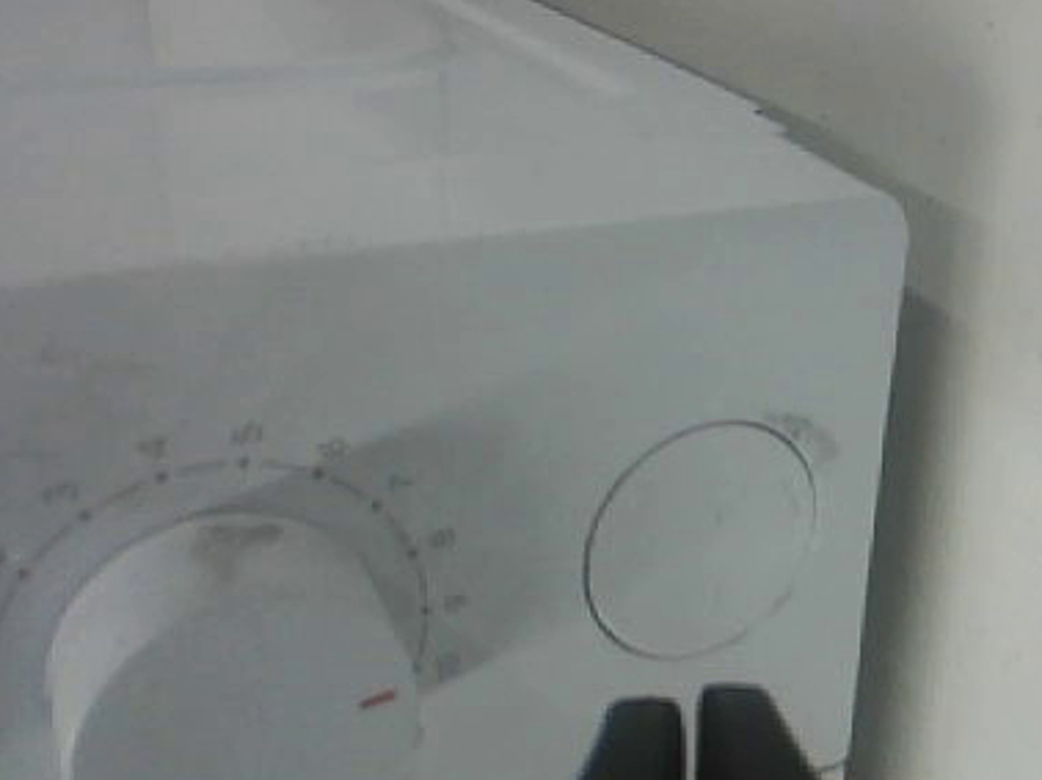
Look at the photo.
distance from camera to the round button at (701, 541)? 17.6cm
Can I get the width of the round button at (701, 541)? 3.4cm
